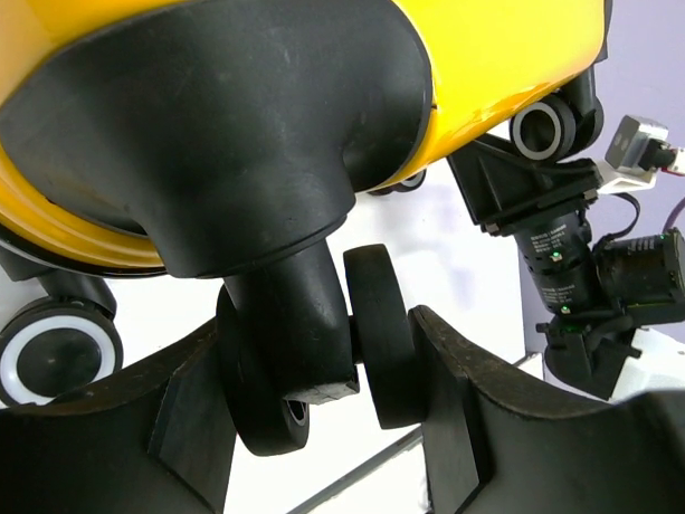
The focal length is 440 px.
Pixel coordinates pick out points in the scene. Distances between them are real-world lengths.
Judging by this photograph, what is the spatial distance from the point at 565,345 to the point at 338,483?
9.70 inches

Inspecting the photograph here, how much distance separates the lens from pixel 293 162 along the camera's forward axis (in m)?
0.091

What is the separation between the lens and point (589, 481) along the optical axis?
0.043 meters

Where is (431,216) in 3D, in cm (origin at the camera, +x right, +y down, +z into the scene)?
(11.4, -5.3, 54.7)

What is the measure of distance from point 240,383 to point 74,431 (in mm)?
55

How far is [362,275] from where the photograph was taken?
120 mm

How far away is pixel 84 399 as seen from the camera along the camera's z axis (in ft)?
0.231

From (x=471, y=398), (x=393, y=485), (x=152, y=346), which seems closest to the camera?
(x=471, y=398)

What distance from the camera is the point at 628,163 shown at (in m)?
0.322

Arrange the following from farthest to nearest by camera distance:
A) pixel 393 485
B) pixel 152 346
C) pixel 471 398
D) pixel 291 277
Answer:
pixel 393 485, pixel 152 346, pixel 291 277, pixel 471 398

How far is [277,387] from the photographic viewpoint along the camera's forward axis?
10.7 centimetres

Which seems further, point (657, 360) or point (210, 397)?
point (657, 360)

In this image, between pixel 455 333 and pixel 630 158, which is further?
pixel 630 158

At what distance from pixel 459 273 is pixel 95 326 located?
0.451 meters

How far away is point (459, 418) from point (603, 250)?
34.0 centimetres

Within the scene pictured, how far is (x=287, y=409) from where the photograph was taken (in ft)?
0.369

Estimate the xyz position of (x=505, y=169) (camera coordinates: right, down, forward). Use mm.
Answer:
(131, -71, 341)

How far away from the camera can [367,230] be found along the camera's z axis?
458 millimetres

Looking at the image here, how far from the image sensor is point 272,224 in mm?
93

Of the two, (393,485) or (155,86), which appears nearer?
(155,86)

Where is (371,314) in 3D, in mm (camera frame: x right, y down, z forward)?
(8, 15, 113)

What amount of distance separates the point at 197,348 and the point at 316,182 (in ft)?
0.157
